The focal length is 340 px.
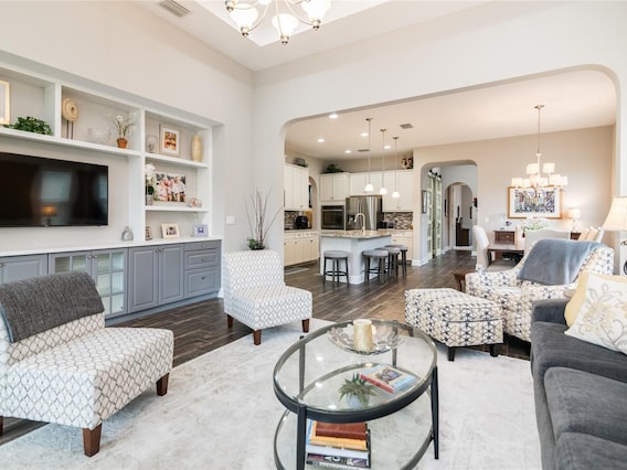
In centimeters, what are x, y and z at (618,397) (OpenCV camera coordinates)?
(118, 63, 135)

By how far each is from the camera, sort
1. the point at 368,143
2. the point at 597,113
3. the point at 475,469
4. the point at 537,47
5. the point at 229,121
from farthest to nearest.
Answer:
the point at 368,143 > the point at 597,113 > the point at 229,121 > the point at 537,47 > the point at 475,469

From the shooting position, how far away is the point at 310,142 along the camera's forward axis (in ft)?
26.7

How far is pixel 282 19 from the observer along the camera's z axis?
2640 millimetres

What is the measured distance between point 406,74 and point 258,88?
7.82 ft

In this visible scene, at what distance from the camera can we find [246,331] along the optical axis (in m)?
3.49

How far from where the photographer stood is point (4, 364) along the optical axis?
5.37ft

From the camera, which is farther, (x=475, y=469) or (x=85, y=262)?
(x=85, y=262)

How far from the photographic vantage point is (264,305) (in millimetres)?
3111

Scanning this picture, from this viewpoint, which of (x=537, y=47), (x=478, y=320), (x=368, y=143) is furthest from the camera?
(x=368, y=143)

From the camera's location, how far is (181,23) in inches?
157

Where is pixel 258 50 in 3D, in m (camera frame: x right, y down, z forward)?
(-0.74, -2.50, 4.53)

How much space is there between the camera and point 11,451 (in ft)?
5.35

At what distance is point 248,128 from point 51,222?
3.00 m

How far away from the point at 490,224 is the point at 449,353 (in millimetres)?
6090

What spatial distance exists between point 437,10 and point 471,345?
11.2ft

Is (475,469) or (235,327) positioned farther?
(235,327)

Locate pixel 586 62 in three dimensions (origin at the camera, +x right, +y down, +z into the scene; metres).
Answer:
(2.46, -1.56, 3.15)

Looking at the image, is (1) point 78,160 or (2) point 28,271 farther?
(1) point 78,160

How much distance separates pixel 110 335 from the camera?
2060 mm

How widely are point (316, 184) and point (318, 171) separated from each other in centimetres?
42

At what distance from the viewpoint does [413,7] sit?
11.7 ft

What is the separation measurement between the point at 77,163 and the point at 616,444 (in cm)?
449
